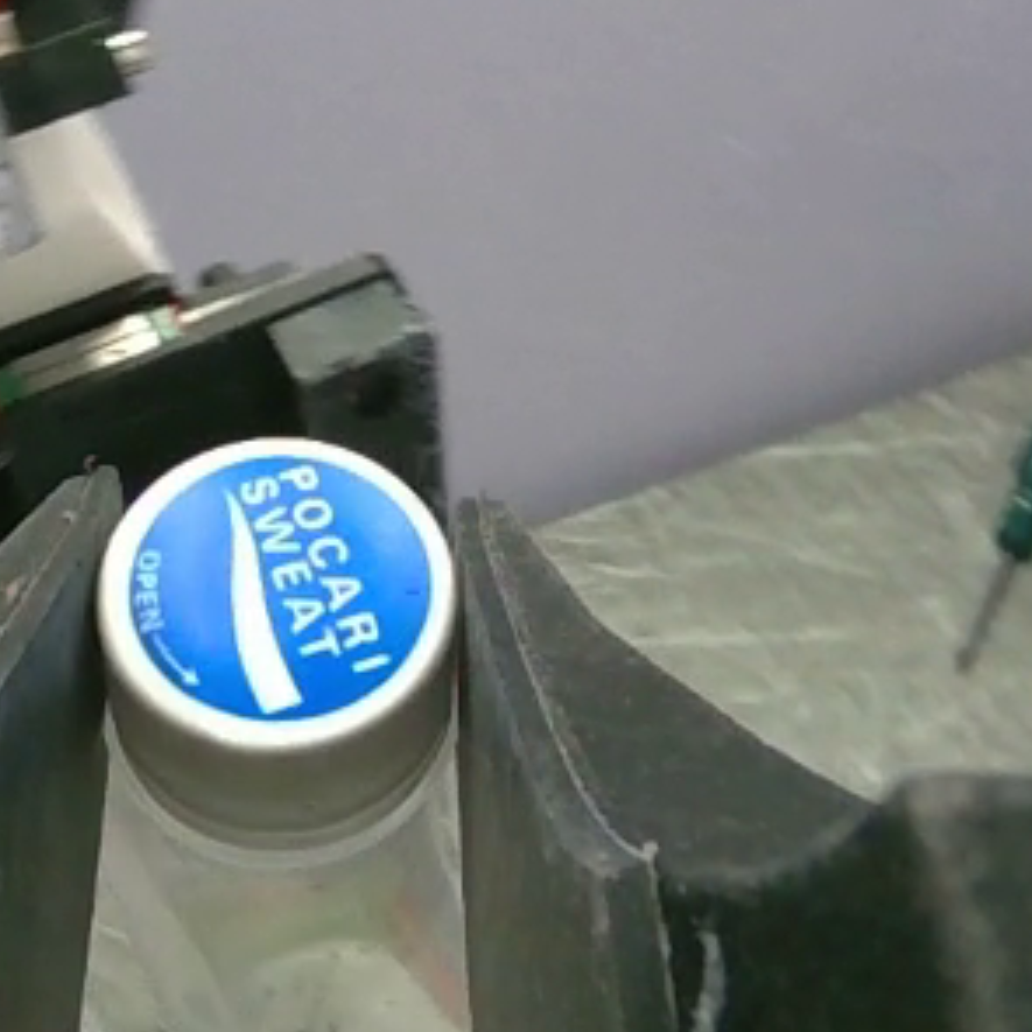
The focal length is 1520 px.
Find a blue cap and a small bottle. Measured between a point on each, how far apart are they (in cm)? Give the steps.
Blue cap: pixel (274, 589), depth ≈ 12.1 cm
Small bottle: pixel (306, 795), depth ≈ 11.8 cm
Gap in the image plane ≈ 1.6 cm
Depth gap = 12.1 - 11.8 = 0.3 cm
Straight-line distance = sqrt(gap in the image plane^2 + depth gap^2) = sqrt(1.6^2 + 0.3^2) = 1.6 cm
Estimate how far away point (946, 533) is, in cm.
74.2
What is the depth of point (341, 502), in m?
0.126
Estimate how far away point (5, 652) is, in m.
0.099
